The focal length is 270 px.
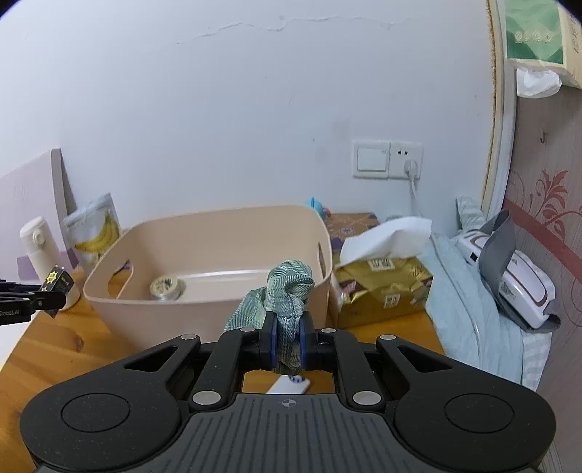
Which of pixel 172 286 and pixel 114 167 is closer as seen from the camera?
pixel 172 286

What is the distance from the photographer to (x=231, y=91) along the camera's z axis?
49.3cm

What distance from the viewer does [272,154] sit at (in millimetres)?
574

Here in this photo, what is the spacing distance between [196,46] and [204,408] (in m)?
0.637

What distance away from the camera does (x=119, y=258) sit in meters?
0.348

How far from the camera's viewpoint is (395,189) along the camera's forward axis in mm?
615

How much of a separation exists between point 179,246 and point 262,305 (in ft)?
1.123

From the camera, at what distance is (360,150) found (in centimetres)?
56.3

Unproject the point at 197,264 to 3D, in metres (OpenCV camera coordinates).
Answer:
(-0.156, 0.016, 0.445)

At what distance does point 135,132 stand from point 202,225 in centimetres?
36.0

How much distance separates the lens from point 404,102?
49.9 cm

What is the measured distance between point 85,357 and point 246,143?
0.522 m

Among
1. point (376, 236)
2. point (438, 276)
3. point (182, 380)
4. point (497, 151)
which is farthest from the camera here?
point (497, 151)

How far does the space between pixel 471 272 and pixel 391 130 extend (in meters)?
0.354

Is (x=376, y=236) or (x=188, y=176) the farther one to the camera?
(x=188, y=176)

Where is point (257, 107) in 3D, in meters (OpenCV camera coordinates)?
(-0.067, -0.315, 0.516)

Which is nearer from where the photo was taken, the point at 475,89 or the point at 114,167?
the point at 475,89

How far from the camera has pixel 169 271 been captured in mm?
447

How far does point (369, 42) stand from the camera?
0.426m

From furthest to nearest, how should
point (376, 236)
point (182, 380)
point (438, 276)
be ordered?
point (438, 276) → point (376, 236) → point (182, 380)

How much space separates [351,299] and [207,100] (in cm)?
50.0

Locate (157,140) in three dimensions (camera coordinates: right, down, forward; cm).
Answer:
(-31.1, -26.9, 54.5)

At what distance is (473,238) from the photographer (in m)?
0.456
